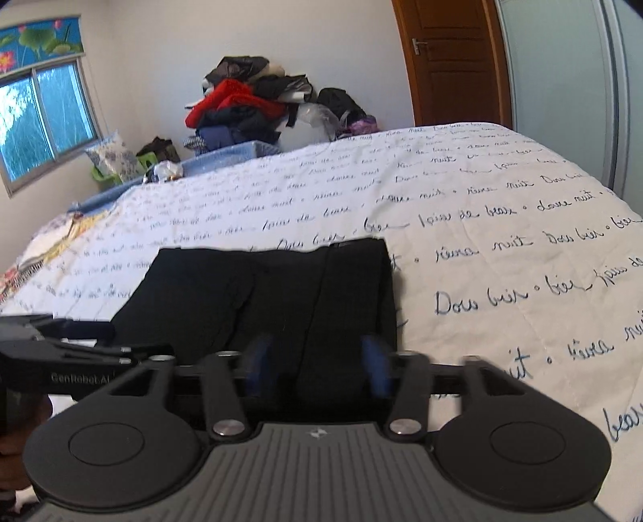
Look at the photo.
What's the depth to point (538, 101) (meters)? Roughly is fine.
0.79 meters

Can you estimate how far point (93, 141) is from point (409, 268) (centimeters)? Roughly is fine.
297 centimeters

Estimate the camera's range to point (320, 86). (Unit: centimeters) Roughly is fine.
205 centimeters

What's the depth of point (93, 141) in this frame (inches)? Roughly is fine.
77 inches

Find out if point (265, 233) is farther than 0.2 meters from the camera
Yes

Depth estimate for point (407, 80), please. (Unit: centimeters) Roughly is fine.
193 centimeters

